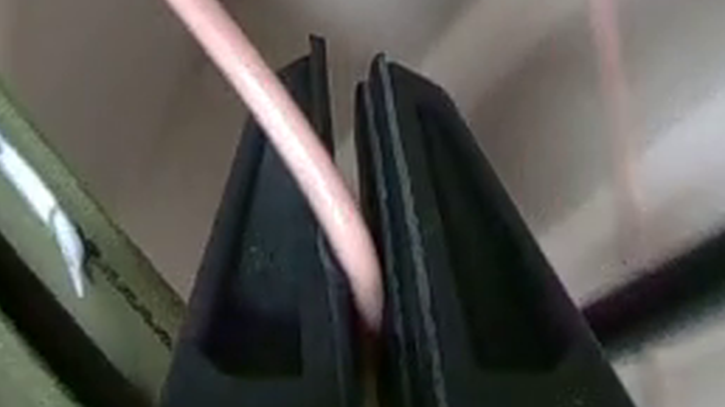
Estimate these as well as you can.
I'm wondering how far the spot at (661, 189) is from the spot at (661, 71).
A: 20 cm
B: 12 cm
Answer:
B
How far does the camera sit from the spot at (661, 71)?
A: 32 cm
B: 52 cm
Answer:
B
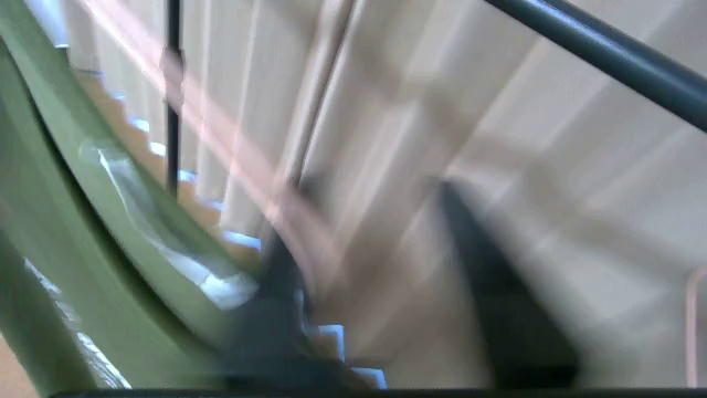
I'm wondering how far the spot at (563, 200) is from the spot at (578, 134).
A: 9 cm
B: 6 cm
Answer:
A
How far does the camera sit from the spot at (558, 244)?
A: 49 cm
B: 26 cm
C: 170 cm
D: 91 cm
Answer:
A
